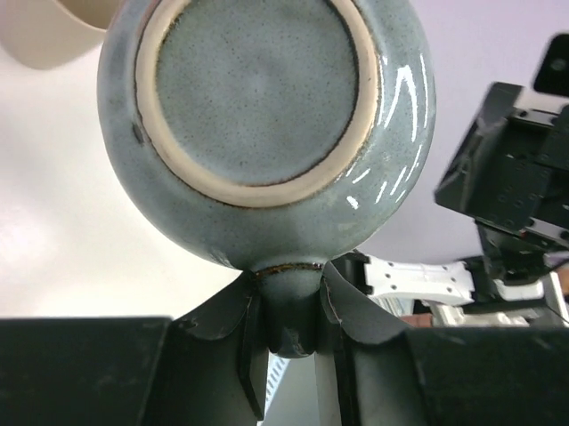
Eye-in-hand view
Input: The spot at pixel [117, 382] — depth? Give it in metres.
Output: Approx. 0.031 metres.
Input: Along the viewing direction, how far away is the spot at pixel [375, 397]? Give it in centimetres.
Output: Approx. 3.7 centimetres.
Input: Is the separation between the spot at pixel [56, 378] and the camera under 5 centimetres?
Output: Yes.
